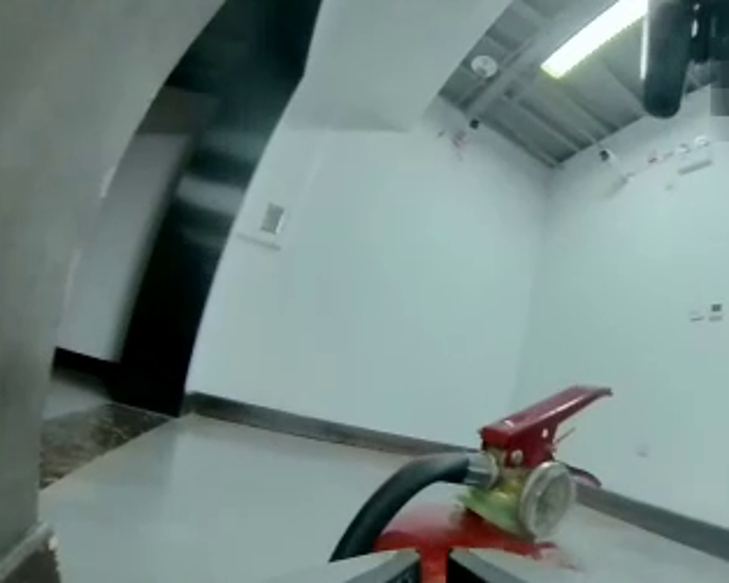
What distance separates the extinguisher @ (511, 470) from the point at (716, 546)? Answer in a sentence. Measured point to point, the extinguisher @ (511, 470) and the point at (716, 546) are 2.006 m apart.
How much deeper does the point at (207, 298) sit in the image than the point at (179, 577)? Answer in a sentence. Depth-wise, the point at (207, 298) exceeds the point at (179, 577) by 1.652 m.
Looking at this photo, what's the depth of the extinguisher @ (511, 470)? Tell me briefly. The camera is separated from the extinguisher @ (511, 470) by 0.140 m.
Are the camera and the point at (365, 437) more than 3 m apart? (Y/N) N.
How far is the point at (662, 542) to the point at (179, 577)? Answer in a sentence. The vector from the point at (662, 542) to the point at (179, 577) has a length of 2.016 m.
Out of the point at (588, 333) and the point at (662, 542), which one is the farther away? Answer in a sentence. Of the pair the point at (588, 333) and the point at (662, 542), the one farther out is the point at (588, 333).
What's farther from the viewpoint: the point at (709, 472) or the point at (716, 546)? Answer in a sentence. Of the point at (709, 472) and the point at (716, 546), the one farther from the camera is the point at (709, 472).
